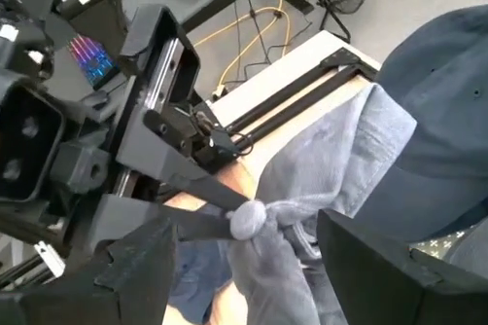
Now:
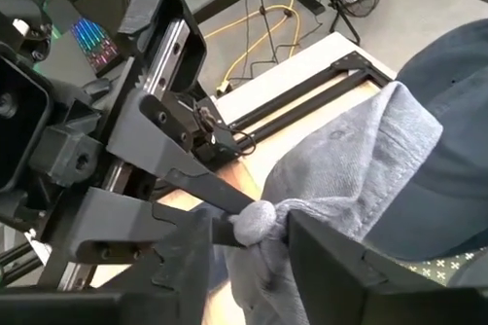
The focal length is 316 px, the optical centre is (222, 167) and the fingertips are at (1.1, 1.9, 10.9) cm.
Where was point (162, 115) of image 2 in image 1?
[163, 126]
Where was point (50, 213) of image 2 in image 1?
[70, 217]
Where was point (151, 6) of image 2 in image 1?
[148, 31]
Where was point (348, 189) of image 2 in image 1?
[330, 184]
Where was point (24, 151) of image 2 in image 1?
[44, 165]
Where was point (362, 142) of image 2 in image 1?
[341, 142]
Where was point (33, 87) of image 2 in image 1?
[50, 109]
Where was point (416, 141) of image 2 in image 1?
[392, 137]
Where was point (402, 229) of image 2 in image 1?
[394, 213]
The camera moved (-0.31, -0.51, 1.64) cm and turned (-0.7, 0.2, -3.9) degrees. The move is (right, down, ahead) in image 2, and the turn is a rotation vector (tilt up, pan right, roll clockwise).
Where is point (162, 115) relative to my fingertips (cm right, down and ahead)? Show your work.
In image 1: (163, 126)
Lens distortion: small
Without the rotation = (163, 126) rotated by (0.7, -0.2, 3.9) degrees = (165, 118)
Disparity in x = 165 - 162 = 3 px, too small to triangulate
Depth ~ 14.0 cm
Right of the camera = (x - centre x) * depth / focal length = (162 - 222) * 14.0 / 316 = -2.7 cm
Down from the camera = (y - centre y) * depth / focal length = (115 - 167) * 14.0 / 316 = -2.3 cm
From the fingertips = (right, down, depth) - fingertips = (-2.7, -2.3, 14.0) - (1.1, 1.9, 10.9) = (-3.8, -4.2, 3.1) cm
If I closed now, would that point be between the fingertips? no
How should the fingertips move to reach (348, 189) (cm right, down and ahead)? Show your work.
In image 1: (330, 184)
Lens distortion: small
Without the rotation = (330, 184) rotated by (0.7, -0.2, 3.9) degrees = (327, 187)
Disparity in x = 327 - 348 = -21 px
Pixels from centre = 327 - 222 = 105 px
Depth = (focal length * move right - pixels from centre * move ahead) / disparity = (316 * (-0.31) - 105 * 1.64) / (-21) = (-97.96 - 172.2) / (-21) = -270.16 / (-21) = 12.9 cm
Right of the camera = (x - centre x) * depth / focal length = (348 - 222) * 12.9 / 316 = 5.1 cm
Down from the camera = (y - centre y) * depth / focal length = (189 - 167) * 12.9 / 316 = 0.9 cm
From the fingertips = (right, down, depth) - fingertips = (5.1, 0.9, 12.9) - (1.1, 1.9, 10.9) = (4.0, -1.0, 2.0) cm
If I closed now, would that point be between the fingertips? no
